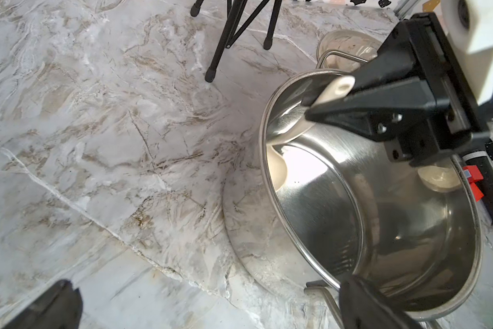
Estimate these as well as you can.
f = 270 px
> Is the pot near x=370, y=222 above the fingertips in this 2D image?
Yes
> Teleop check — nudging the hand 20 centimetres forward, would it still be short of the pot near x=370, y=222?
Yes
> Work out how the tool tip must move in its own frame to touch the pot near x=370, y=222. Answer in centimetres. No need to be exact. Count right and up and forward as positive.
(26, -22, 26)
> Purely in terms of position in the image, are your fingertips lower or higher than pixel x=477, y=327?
Higher
